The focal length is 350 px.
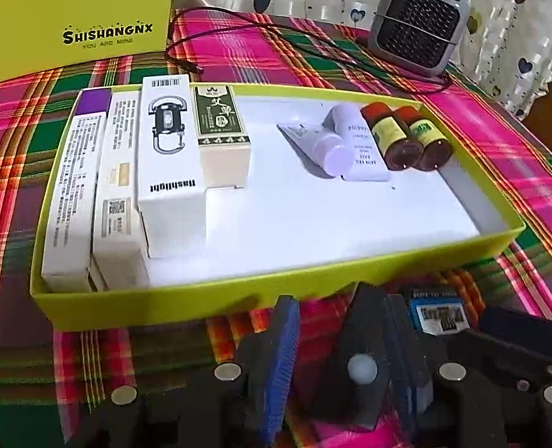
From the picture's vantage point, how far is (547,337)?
127mm

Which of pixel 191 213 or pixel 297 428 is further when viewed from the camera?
pixel 191 213

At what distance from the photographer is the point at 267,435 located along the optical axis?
0.231ft

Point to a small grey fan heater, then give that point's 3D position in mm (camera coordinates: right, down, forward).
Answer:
[420,24], at (181, -267, 381)

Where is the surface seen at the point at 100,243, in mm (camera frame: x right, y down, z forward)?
(-72, 8, 130)

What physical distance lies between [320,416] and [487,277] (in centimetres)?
15.5

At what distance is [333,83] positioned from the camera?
346 mm

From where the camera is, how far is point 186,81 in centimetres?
19.9

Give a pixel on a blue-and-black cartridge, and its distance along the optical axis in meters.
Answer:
(437, 315), 0.157 meters

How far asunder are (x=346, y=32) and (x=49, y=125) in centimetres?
45.7

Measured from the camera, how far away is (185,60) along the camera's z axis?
1.044ft

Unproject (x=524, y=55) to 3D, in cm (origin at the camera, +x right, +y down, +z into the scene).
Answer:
(71.6, -50.9, 75.3)

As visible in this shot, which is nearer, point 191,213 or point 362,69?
point 191,213

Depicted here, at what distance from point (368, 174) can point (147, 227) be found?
15.4 cm

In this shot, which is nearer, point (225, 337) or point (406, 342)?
point (406, 342)

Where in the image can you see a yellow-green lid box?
[55,24]

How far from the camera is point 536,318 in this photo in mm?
133

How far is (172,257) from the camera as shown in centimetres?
17.1

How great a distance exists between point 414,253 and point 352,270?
1.41 inches

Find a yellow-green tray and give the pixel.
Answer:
(289, 289)

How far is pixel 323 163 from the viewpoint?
0.217 meters
